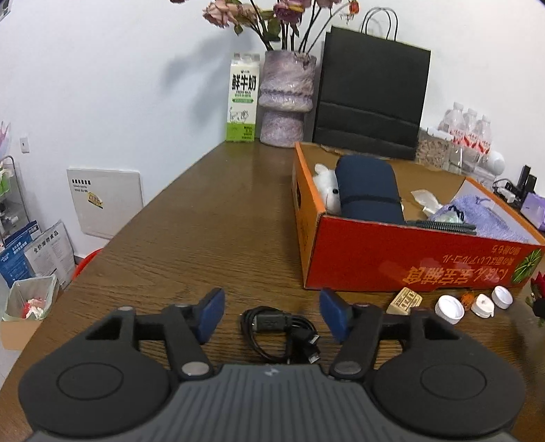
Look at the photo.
nearer to lens (pixel 229,232 / pixel 347,75): pixel 229,232
farther from viewpoint pixel 303,135 vs pixel 485,248: pixel 303,135
pixel 242,348-pixel 208,242 closer to camera: pixel 242,348
depth of pixel 290,157: 55.6 cm
Euclidean distance pixel 290,157 to pixel 485,248: 43.9 cm
